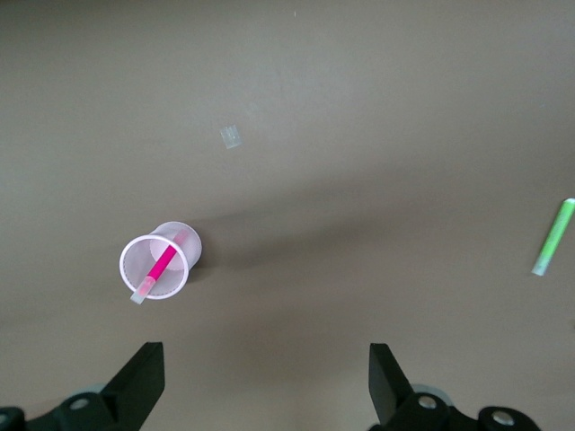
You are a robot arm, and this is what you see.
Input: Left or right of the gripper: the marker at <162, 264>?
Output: left
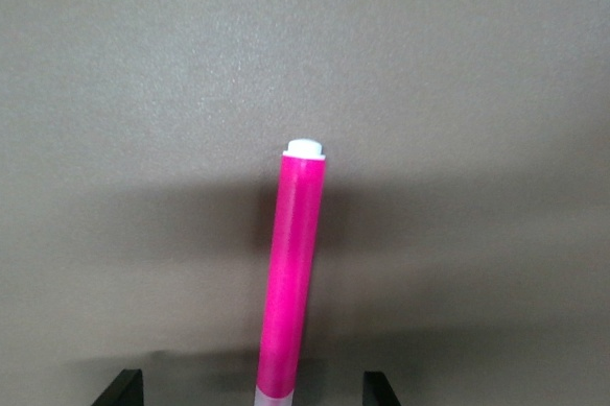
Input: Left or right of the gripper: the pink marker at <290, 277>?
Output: right
